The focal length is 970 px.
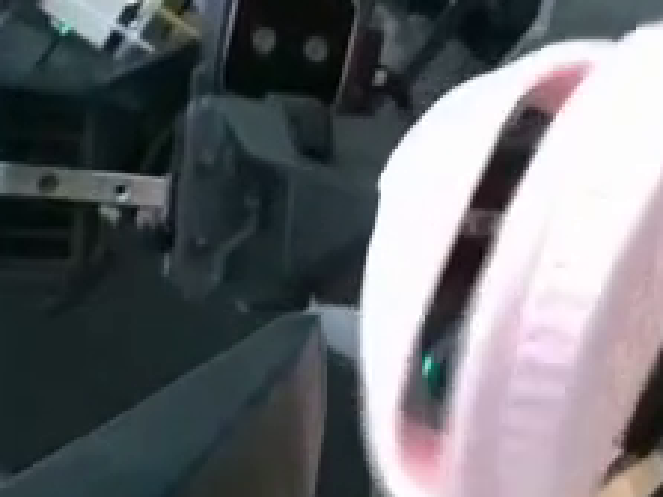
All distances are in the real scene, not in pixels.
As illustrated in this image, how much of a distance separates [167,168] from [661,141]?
0.599 ft

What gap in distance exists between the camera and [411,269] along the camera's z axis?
0.579 feet

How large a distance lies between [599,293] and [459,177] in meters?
0.036

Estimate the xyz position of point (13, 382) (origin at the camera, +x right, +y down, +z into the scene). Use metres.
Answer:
(-1.051, 0.445, 3.502)

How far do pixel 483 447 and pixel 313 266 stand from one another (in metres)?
0.117

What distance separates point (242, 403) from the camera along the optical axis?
83 mm

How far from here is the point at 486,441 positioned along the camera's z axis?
0.516ft

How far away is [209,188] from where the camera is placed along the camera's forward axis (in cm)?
28.4

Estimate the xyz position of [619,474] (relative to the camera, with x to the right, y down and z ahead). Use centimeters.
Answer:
(24.9, 19.5, 81.4)

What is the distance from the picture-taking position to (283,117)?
0.292 metres

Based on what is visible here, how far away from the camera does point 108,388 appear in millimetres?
3581

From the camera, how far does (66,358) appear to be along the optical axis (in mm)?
3599

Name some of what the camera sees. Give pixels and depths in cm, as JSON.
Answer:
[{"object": "held pink slide", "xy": [542, 293], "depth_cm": 15.6}]

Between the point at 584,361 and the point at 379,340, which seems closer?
the point at 584,361

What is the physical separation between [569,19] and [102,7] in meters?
2.831

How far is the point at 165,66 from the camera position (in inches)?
11.99
